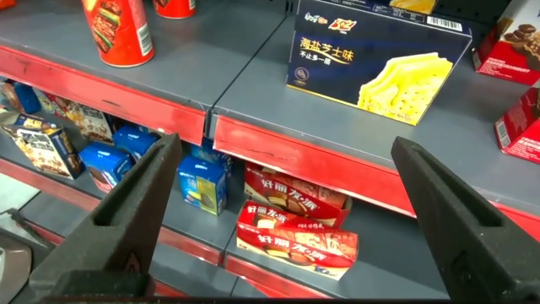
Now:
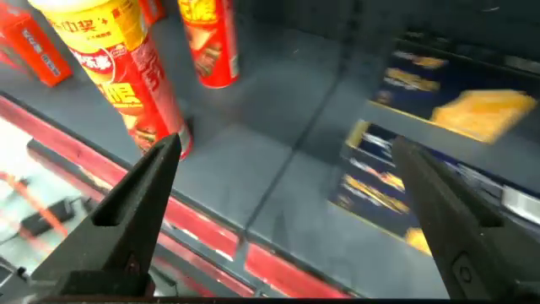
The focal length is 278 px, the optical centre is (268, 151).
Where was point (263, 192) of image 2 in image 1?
[227, 84]
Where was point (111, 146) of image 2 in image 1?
[64, 56]
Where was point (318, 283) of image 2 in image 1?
[285, 141]
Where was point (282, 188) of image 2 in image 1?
[244, 81]
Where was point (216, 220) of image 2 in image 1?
[182, 104]
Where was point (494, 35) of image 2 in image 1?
out of view
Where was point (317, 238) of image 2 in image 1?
[281, 110]
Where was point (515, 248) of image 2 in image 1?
on the gripper
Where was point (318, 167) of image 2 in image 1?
[276, 67]
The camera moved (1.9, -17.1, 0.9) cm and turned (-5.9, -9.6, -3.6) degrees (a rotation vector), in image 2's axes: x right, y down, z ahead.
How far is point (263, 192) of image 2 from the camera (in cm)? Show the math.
Same point in image 1: (227, 84)
Lens distortion: small
Without the rotation = (227, 84) rotated by (5.9, 9.6, 3.6) degrees = (279, 53)
Parallax in y = 53 - 192 = -139 px
Pixels from centre = 53 - 151 = -98 px
Depth = (focal length * move down - pixels from centre * move ahead) / parallax = (278 * (-17.1) - (-98) * 0.9) / (-139) = (-4753.8 - (-88.2)) / (-139) = -4665.6 / (-139) = 33.6 cm
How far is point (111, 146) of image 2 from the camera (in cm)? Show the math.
Same point in image 1: (64, 56)
Lens distortion: small
Without the rotation = (64, 56) rotated by (5.9, 9.6, 3.6) degrees = (128, 23)
Parallax in y = 23 - 146 = -123 px
Pixels from centre = 23 - 151 = -128 px
Depth = (focal length * move down - pixels from centre * move ahead) / parallax = (278 * (-17.1) - (-128) * 0.9) / (-123) = (-4753.8 - (-115.2)) / (-123) = -4638.6 / (-123) = 37.7 cm
